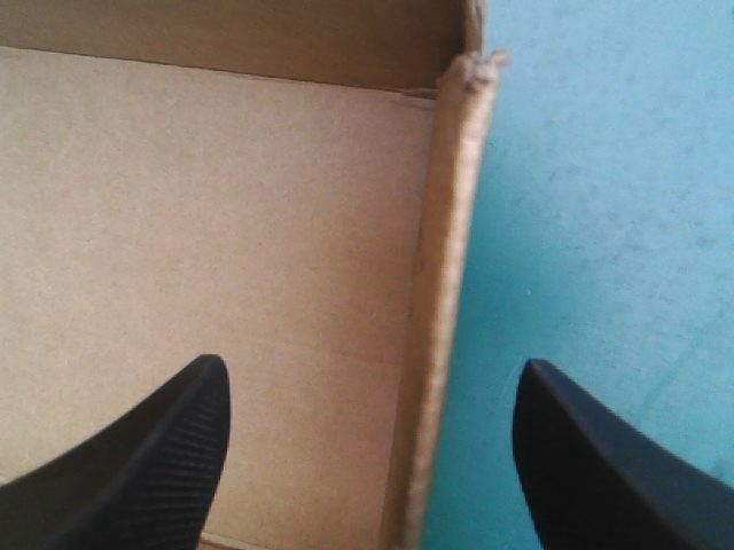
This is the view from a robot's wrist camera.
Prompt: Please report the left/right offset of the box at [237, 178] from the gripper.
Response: 4.7 centimeters left

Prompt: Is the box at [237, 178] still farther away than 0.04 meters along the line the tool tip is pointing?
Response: yes

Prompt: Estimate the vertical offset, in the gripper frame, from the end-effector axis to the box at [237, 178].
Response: 2.6 centimeters up

